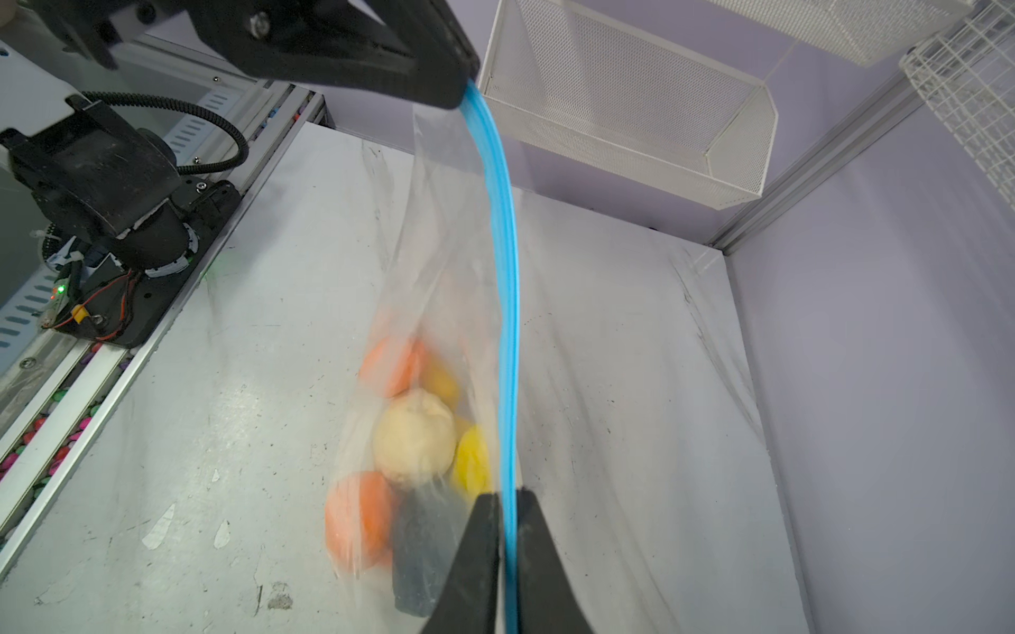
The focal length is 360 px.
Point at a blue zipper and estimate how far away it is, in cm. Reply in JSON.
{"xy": [473, 109], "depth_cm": 10.8}
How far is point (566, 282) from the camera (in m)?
0.507
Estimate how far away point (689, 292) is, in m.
0.558
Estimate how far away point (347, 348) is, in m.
0.390
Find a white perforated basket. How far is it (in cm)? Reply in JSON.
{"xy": [593, 91], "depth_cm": 45.1}
